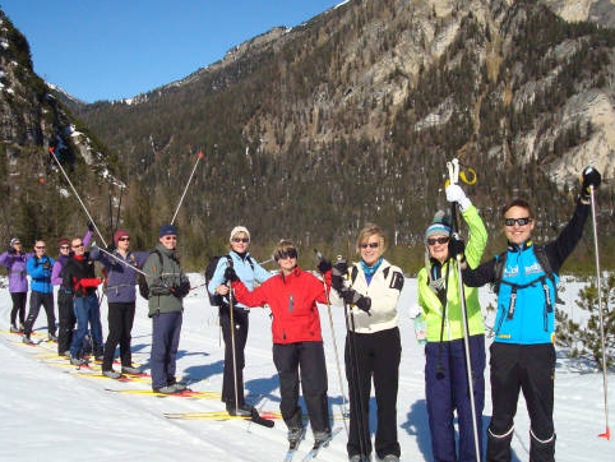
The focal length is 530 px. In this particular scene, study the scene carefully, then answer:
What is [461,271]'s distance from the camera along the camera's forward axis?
421cm

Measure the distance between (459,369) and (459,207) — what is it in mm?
1315

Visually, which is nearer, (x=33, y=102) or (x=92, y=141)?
(x=33, y=102)

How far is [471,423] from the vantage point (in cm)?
415

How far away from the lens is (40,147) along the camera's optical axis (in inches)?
2120

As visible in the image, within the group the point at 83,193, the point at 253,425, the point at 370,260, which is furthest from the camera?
the point at 83,193

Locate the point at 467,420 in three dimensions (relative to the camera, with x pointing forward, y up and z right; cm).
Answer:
(420, -150, 127)

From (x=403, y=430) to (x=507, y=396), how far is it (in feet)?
7.93

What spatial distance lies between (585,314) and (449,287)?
1363cm

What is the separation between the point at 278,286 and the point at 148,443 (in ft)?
6.06

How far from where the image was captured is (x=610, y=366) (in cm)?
945

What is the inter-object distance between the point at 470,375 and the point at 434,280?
32.0 inches

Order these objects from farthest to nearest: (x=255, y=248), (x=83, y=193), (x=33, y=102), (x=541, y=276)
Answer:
(x=255, y=248)
(x=33, y=102)
(x=83, y=193)
(x=541, y=276)

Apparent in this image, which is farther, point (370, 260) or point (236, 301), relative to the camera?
point (236, 301)

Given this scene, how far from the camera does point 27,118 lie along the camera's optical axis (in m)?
55.8

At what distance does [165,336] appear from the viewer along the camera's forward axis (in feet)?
23.0

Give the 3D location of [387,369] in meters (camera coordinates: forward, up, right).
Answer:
(4.54, -1.19, 0.68)

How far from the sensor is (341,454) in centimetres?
497

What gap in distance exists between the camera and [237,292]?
5427 mm

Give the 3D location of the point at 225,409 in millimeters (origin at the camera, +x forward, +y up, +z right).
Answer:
(6388, -2201, -1018)

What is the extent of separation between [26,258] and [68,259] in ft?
11.4

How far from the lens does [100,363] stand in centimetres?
925

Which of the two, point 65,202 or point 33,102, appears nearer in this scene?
point 65,202
